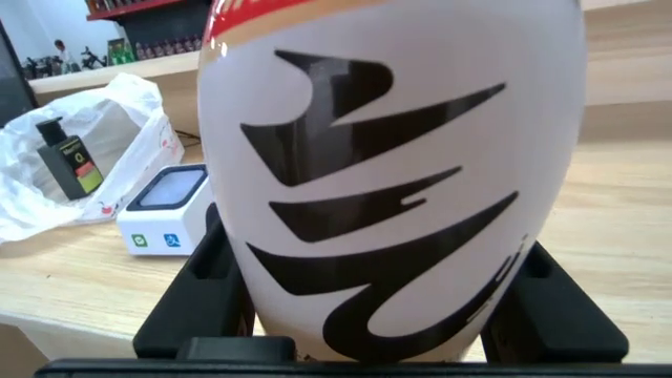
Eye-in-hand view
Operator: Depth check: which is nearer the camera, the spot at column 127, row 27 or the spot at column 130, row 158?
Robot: The spot at column 130, row 158.
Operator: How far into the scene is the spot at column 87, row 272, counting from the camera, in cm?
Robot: 41.6 cm.
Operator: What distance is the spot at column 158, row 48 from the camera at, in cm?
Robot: 239.2 cm.
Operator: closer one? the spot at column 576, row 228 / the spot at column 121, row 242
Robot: The spot at column 576, row 228.
